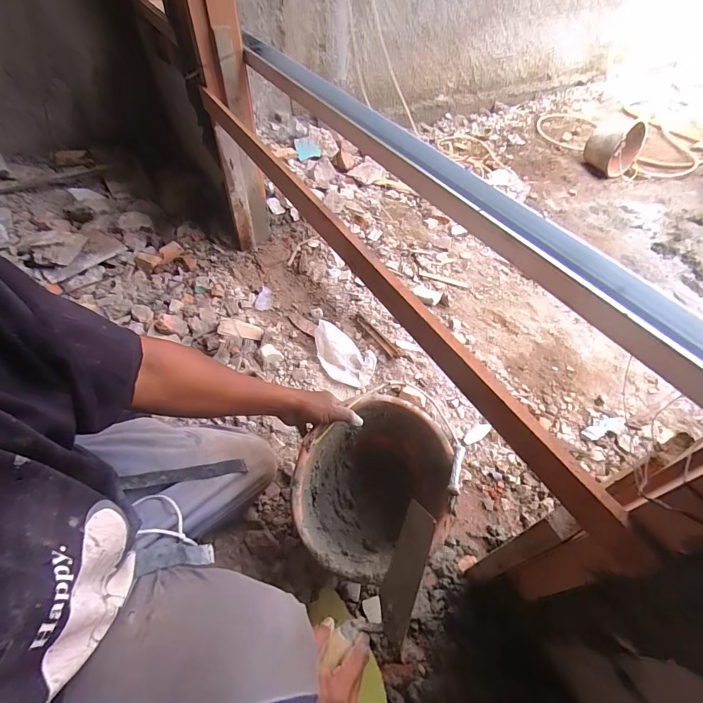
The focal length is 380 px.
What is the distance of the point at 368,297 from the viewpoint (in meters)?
1.16

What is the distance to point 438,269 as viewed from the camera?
128.6 centimetres

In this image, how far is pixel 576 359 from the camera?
3.454 feet

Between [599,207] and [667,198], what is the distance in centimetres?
34.5

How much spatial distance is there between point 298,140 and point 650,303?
1.60 metres

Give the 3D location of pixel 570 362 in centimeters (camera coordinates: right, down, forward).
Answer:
(60.3, 3.1, 104.5)

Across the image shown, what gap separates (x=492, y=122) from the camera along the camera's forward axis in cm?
235.4

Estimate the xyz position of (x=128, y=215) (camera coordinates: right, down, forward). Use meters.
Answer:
(-0.730, -0.444, 1.236)

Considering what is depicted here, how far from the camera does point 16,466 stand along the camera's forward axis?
0.23 metres

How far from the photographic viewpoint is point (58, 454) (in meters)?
0.26

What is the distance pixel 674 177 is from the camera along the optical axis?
1936 mm

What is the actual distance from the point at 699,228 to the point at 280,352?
6.475 feet

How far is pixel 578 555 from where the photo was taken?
41.4 cm

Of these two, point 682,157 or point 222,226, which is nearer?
point 222,226

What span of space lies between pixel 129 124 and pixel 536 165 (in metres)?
1.97

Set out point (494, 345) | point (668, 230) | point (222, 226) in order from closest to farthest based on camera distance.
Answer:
point (494, 345)
point (222, 226)
point (668, 230)

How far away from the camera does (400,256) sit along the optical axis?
51.78 inches

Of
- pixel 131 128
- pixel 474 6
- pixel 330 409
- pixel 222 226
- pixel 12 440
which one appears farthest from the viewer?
pixel 474 6

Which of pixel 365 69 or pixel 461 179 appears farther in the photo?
pixel 365 69

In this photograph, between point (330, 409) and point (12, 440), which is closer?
point (12, 440)

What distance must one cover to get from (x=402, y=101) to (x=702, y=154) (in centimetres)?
164.0

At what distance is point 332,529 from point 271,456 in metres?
0.18

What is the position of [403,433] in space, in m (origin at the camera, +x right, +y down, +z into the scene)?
(0.099, 0.156, 0.723)
